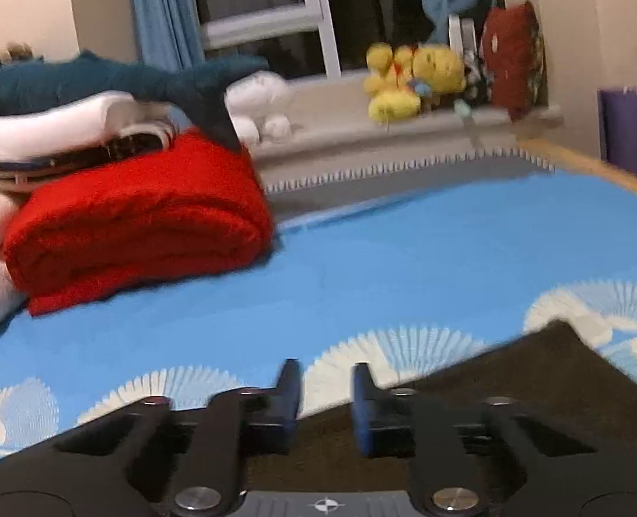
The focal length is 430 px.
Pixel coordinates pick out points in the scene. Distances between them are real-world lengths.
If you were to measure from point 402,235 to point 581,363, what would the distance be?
0.482m

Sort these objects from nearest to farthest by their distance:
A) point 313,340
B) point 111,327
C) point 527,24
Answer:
point 313,340 → point 111,327 → point 527,24

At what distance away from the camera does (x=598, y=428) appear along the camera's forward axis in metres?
0.346

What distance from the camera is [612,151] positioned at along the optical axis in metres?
1.043

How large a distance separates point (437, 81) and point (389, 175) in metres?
0.370

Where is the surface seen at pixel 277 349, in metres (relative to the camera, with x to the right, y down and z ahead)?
(-0.057, 0.126, 0.597)

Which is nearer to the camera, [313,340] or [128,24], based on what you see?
[313,340]

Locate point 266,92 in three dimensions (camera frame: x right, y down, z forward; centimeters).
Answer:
(-16.2, -51.2, 127.5)

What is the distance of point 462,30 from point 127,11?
136.6 cm

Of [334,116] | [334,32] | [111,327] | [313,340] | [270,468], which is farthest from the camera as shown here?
[334,32]

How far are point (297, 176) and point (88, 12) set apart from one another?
0.918 meters

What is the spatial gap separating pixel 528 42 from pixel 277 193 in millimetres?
910

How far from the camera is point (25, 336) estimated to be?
2.451 feet

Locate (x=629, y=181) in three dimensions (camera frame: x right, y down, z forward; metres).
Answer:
(0.716, -0.184, 0.815)

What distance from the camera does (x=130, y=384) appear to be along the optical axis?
572 mm

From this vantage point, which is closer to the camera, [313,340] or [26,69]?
[313,340]

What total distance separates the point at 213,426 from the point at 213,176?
2.590 feet

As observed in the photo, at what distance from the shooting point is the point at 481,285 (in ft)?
2.097

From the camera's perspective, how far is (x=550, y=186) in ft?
3.147

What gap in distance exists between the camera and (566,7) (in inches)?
43.11

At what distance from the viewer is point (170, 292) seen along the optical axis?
32.24 inches

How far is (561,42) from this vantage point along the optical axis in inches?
44.96
